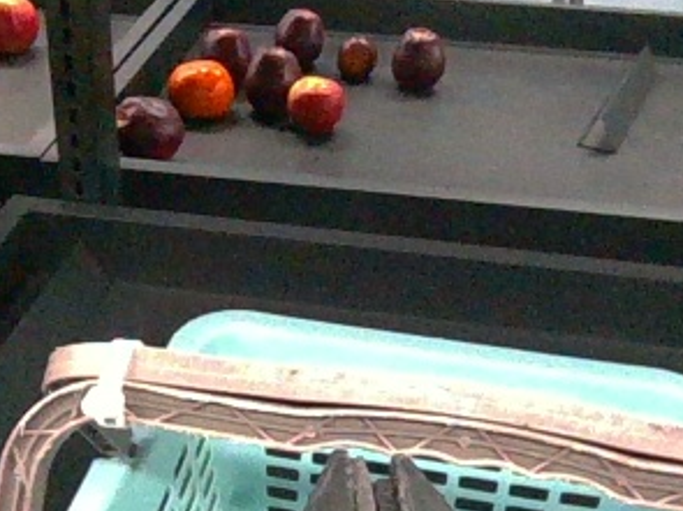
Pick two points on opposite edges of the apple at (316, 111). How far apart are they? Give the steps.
True span ≈ 7.5 cm
Edge pixels: (316, 77), (316, 135)
Span in the image = 135 - 77 = 58 px
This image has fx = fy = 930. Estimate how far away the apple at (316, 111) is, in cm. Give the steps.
Distance from the camera = focal length * true span / span in the image = 930 * 7.5 / 58 = 120.3 cm
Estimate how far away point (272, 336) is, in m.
0.50
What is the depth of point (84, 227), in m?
0.87
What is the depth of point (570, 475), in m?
0.27
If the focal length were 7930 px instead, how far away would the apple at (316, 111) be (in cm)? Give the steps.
Distance from the camera = focal length * true span / span in the image = 7930 * 7.5 / 58 = 1025.4 cm
